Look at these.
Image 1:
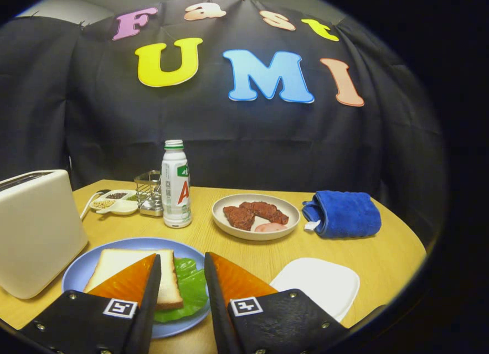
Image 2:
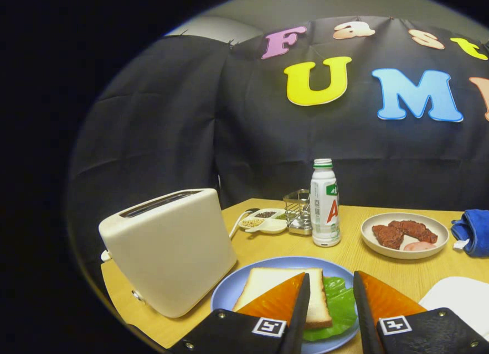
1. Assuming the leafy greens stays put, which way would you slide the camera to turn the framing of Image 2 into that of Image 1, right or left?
right
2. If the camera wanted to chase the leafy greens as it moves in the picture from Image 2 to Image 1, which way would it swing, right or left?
left
